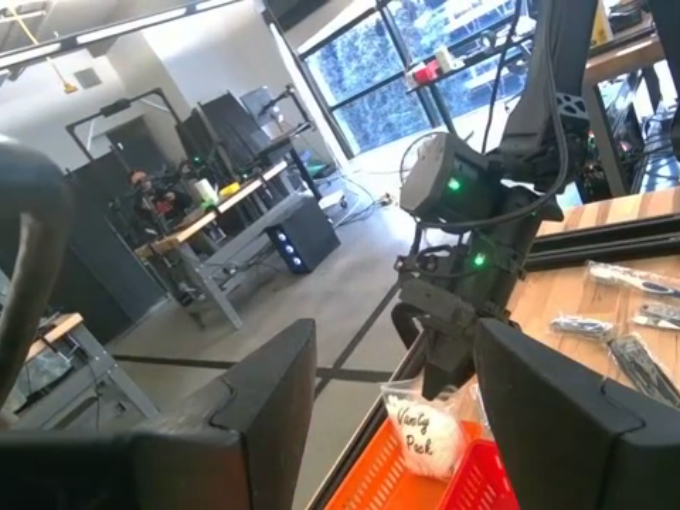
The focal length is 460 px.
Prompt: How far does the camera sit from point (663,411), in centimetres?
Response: Maybe 6.1 cm.

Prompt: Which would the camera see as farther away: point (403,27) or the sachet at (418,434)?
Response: Point (403,27) sits farther back.

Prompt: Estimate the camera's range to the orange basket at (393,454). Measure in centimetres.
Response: 48.3 cm.

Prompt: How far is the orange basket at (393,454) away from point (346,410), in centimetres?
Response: roughly 171.4 cm

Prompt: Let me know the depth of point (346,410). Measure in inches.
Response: 83.5 in.

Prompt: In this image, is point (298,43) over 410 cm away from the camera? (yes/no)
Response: Yes.

